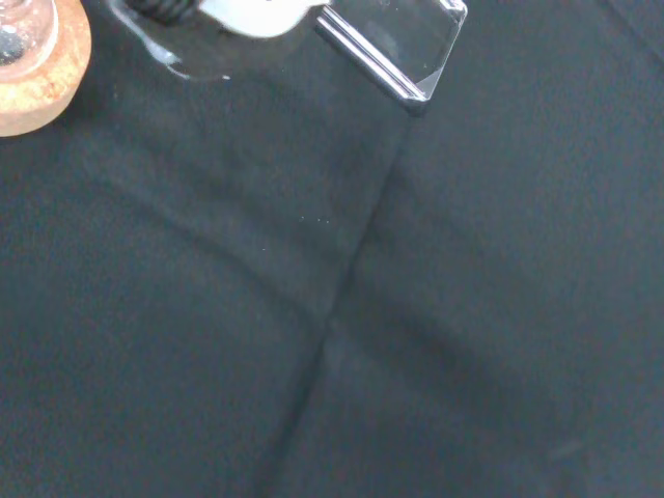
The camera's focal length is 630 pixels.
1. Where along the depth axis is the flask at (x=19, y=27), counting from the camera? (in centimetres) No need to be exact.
25 centimetres
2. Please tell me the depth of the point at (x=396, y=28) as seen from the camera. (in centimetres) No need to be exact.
43 centimetres
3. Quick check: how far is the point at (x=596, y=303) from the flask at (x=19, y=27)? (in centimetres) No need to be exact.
42 centimetres
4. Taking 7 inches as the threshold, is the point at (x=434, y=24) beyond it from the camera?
yep
